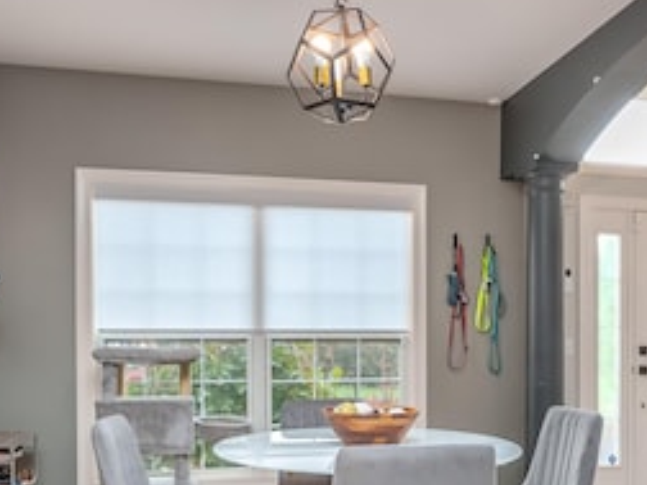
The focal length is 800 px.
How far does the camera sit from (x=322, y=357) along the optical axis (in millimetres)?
4883

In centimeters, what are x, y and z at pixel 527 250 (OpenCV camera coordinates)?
(132, 6, 509)

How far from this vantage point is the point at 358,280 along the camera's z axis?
196 inches

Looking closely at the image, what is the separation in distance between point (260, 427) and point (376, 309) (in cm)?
102

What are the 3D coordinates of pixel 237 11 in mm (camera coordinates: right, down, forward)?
(-395, -1069, 4016)

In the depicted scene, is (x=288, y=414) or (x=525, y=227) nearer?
(x=288, y=414)

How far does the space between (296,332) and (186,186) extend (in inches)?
42.6

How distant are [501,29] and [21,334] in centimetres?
308

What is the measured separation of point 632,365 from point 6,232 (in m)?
4.02

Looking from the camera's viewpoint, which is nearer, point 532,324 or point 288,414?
point 288,414

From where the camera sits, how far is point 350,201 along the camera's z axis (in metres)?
5.02

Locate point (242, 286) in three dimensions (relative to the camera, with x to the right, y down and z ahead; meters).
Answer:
(-0.48, 0.28, 4.83)

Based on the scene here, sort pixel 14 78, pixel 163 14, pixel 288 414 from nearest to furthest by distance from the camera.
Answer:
pixel 288 414
pixel 163 14
pixel 14 78

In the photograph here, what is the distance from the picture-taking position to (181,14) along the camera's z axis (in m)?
4.06

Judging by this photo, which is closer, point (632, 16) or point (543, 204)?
point (632, 16)

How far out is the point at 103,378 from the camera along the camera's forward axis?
443cm

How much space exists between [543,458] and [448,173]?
260cm

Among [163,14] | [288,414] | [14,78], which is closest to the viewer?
[288,414]

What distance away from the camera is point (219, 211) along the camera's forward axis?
4855mm

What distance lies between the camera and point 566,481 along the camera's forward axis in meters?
2.64

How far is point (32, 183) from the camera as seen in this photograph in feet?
15.5

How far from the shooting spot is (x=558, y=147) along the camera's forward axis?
4.63 m

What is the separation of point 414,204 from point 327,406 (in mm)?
2026
